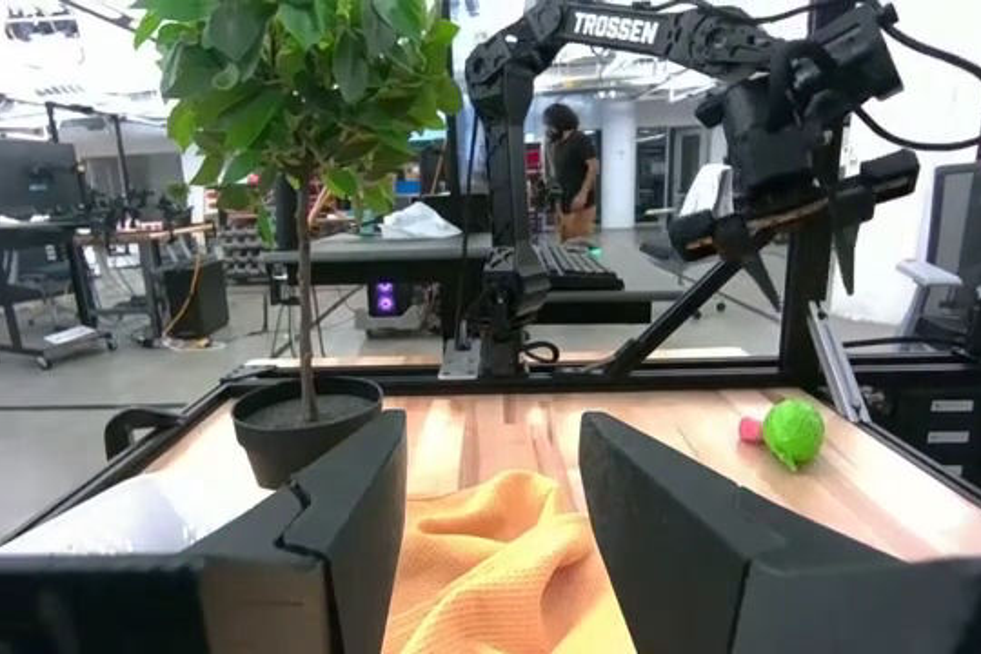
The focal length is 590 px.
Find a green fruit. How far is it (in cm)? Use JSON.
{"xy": [792, 424], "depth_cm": 55.4}
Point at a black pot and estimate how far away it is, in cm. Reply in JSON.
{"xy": [284, 447], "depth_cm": 45.9}
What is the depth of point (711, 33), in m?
0.521
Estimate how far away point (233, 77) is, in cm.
34.7
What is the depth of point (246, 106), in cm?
36.3
